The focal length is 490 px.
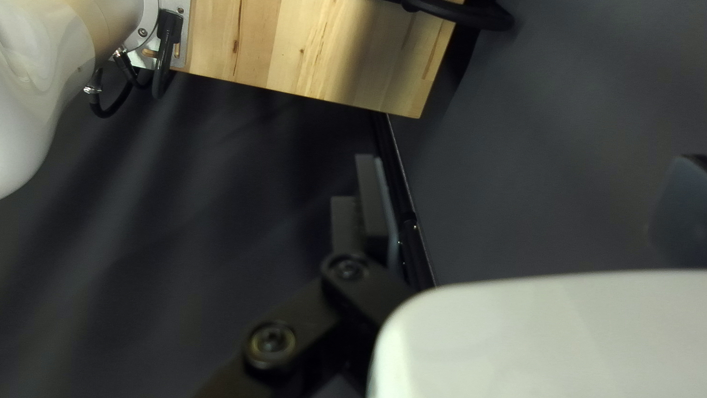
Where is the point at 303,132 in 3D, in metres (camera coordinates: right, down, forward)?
(-0.103, -0.137, 1.001)

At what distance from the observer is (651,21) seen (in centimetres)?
41.4

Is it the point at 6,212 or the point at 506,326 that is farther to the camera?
the point at 6,212

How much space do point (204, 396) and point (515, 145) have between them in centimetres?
57.6

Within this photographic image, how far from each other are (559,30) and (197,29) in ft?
1.270

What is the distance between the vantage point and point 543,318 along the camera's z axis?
7.4 cm

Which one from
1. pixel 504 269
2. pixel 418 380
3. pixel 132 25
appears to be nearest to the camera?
pixel 418 380

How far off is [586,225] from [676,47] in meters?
0.173

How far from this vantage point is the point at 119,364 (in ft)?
1.966

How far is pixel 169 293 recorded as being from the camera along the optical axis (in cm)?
68.2

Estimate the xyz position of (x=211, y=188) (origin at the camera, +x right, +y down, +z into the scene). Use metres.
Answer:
(-0.247, -0.018, 0.837)

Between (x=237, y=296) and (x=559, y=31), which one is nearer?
(x=559, y=31)

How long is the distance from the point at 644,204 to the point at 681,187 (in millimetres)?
315

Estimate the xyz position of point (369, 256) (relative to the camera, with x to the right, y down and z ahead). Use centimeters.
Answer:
(0.3, 1.3, 10.8)

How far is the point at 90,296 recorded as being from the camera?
25.64 inches

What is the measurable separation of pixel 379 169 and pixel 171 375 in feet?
1.886

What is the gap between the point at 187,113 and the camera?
37.98 inches

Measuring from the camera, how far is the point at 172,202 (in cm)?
79.6

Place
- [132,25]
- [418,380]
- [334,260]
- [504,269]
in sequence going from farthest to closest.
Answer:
[504,269] > [132,25] > [334,260] > [418,380]

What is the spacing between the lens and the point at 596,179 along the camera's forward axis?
0.473m

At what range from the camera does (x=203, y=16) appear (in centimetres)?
51.1

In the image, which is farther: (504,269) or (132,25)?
(504,269)

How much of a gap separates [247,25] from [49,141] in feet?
0.917
